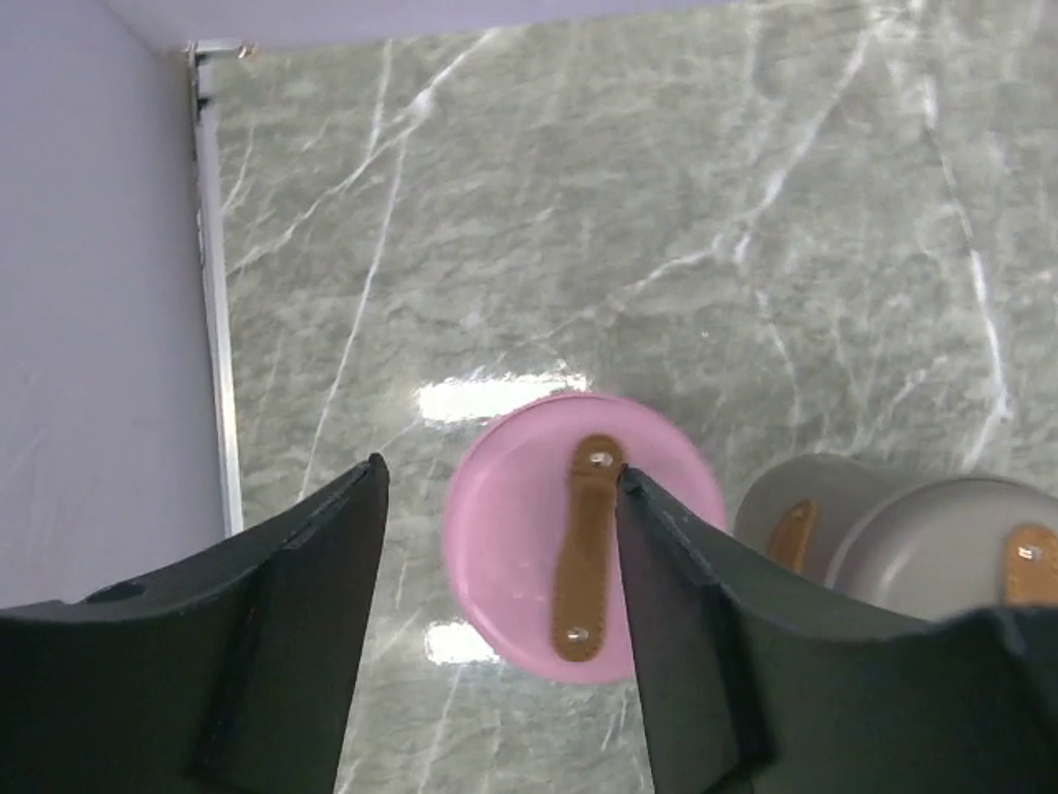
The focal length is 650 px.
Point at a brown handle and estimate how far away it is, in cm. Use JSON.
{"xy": [579, 604], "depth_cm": 22.7}
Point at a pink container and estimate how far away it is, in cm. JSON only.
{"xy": [505, 508], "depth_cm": 23.8}
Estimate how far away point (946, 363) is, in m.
0.388
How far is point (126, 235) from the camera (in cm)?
36.8
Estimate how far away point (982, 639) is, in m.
0.036
